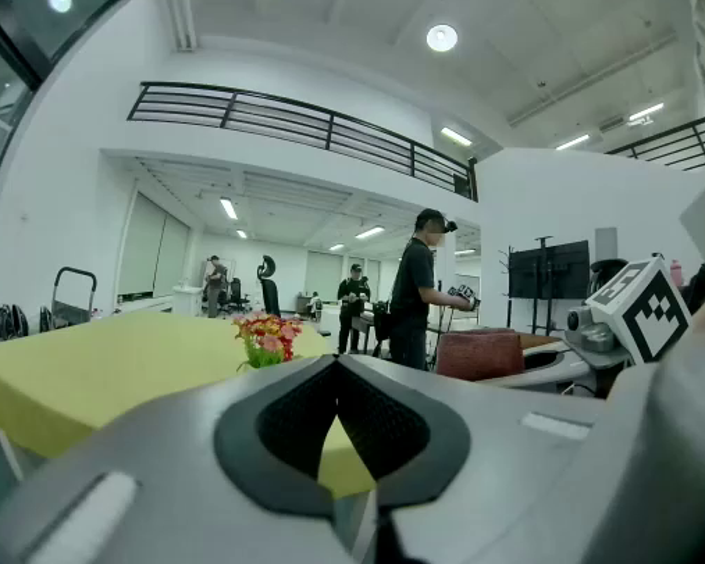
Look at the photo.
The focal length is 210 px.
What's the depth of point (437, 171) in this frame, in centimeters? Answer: 361.7 cm
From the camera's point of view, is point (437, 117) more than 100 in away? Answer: yes
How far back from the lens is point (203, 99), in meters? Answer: 1.910 m
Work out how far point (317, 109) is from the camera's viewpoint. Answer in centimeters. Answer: 253.3 cm
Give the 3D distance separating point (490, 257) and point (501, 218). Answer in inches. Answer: 28.7 in
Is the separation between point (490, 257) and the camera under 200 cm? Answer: no
